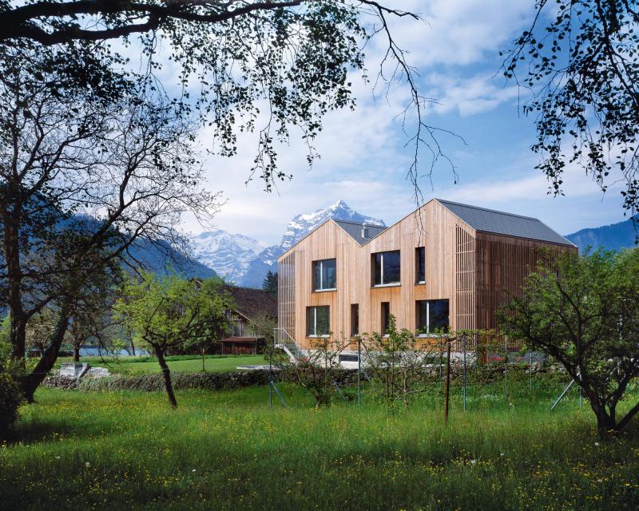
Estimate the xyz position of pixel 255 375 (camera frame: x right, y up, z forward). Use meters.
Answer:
(-2.47, -4.62, 23.08)

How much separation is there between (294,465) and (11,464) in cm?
434

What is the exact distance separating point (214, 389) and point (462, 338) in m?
11.2

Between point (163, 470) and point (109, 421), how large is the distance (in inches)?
259

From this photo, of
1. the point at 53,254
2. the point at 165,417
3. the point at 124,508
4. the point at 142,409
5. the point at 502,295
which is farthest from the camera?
the point at 502,295

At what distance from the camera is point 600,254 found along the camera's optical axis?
39.3 feet

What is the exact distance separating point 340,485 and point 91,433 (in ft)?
24.2

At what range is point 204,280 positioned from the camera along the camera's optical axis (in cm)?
1964

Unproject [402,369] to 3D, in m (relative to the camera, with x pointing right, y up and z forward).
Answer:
(2.11, -2.91, 15.36)

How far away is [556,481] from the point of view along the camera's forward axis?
747 cm

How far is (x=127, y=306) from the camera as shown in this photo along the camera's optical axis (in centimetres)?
1719

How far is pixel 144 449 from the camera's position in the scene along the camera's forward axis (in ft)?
32.8

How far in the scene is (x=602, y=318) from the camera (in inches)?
426

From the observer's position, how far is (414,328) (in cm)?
2820

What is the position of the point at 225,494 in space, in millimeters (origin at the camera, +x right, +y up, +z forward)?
(-1104, -2815, 7066)

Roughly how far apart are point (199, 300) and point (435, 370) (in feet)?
24.5

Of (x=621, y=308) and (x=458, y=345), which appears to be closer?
(x=621, y=308)

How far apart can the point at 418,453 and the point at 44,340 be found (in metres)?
25.4

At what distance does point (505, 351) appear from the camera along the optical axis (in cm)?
1599

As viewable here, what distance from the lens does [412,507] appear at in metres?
6.38

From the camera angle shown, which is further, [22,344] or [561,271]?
[22,344]

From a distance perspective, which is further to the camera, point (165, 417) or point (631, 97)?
point (165, 417)

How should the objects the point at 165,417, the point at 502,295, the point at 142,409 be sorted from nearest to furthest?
the point at 165,417 → the point at 142,409 → the point at 502,295
